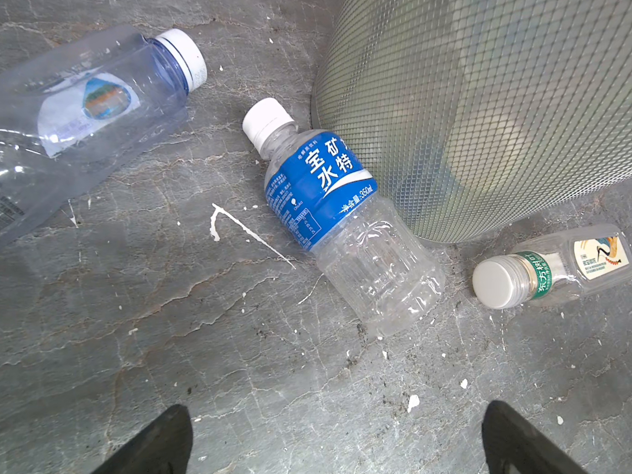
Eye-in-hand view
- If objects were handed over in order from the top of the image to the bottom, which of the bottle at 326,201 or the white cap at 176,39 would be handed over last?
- The bottle.
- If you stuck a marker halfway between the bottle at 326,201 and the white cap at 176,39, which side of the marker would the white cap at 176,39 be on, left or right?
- Left.
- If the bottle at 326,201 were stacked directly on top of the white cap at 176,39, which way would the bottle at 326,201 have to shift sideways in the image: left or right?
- Left.
